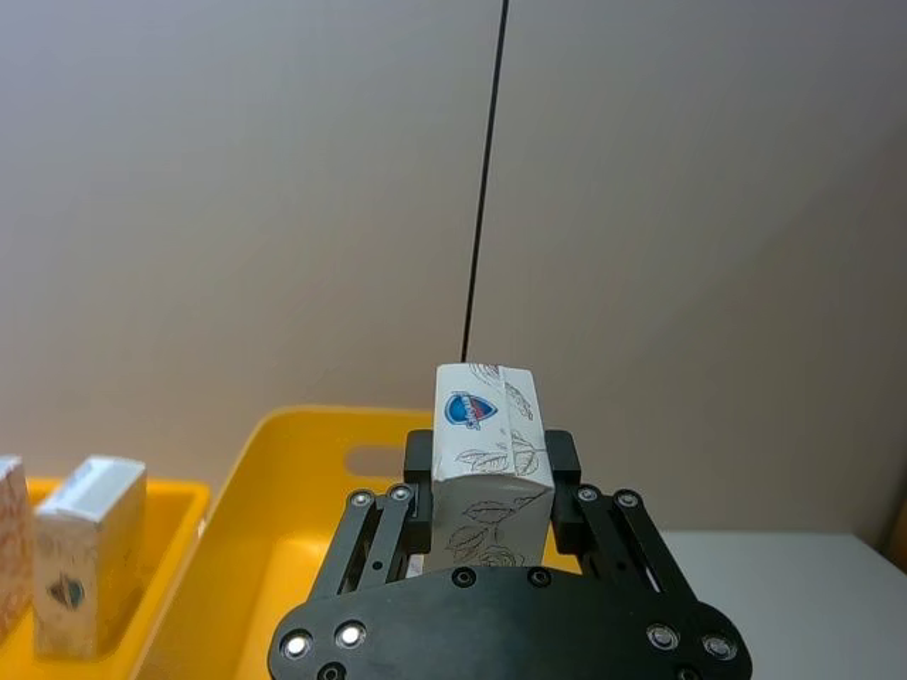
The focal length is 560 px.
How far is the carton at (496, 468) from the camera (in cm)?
15.7
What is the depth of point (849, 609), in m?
0.45
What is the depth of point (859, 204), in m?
0.45
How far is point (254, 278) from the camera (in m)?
0.42
